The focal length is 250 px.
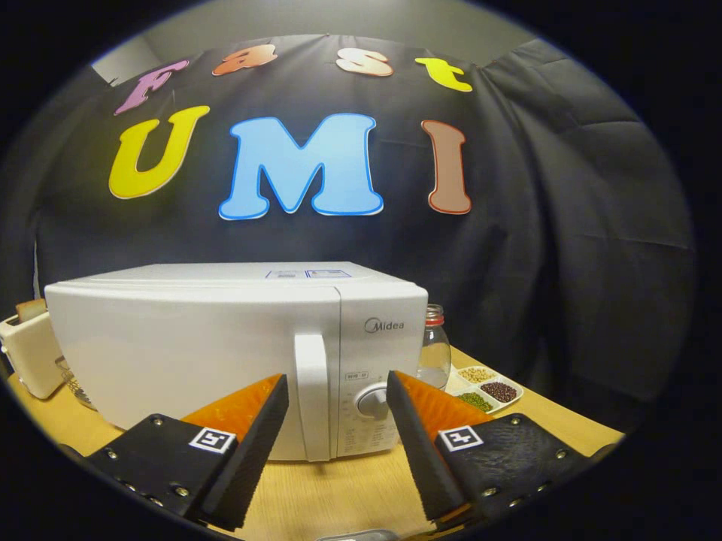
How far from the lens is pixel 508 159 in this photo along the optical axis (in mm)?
588

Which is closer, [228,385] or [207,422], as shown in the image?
[207,422]

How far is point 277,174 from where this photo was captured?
45.5cm

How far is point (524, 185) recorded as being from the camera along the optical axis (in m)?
0.591

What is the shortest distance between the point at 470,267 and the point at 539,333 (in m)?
0.350

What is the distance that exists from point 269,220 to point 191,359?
1.236 feet

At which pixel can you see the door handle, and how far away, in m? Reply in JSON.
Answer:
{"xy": [312, 394], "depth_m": 0.155}

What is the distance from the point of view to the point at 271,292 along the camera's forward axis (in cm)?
16.3

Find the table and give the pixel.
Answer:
(332, 488)

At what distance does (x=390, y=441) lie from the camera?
212mm

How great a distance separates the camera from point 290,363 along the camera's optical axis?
0.164 m

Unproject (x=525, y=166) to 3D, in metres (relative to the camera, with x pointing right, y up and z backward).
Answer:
(0.532, 0.382, -0.586)

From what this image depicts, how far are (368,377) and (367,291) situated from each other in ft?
0.268

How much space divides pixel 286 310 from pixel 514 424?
154 mm

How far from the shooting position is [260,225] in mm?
459

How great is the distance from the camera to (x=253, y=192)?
0.449 m

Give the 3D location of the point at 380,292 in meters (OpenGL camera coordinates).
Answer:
(0.014, -0.018, -0.177)

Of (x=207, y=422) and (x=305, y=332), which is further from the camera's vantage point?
(x=305, y=332)

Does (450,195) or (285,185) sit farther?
(450,195)
